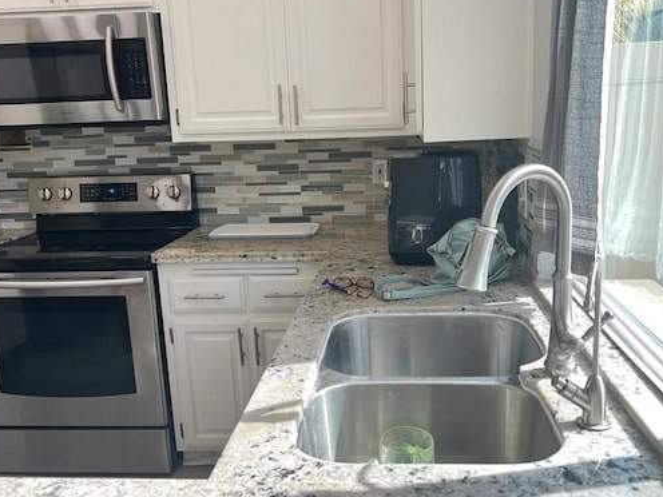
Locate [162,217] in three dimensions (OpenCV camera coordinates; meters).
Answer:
(-0.72, -0.13, 2.93)

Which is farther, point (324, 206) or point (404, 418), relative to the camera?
point (324, 206)

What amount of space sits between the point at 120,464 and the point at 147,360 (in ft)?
1.43

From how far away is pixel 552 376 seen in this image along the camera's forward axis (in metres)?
1.16

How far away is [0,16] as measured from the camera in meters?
2.61

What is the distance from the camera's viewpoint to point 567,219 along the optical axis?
1.11 metres

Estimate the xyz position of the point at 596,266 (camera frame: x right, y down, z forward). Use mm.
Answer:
(419, 29, 1073)

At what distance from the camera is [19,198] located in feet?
10.2

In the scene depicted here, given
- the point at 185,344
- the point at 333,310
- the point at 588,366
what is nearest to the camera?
the point at 588,366

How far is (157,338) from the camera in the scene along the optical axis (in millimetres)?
2512

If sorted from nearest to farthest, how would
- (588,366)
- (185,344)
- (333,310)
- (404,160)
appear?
(588,366) → (333,310) → (404,160) → (185,344)

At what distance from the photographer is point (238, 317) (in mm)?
2535

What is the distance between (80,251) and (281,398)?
5.30 ft

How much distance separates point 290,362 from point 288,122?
54.0 inches

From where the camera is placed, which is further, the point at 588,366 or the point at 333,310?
the point at 333,310

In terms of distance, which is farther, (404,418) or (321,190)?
(321,190)

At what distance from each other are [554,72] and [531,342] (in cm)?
67

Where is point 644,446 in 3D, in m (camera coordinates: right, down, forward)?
(0.47, 0.30, 1.00)

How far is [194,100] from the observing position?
2.59 meters

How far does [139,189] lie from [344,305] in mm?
1424

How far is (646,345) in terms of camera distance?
1326mm

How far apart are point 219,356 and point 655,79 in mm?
1752

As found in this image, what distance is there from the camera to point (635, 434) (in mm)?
1042
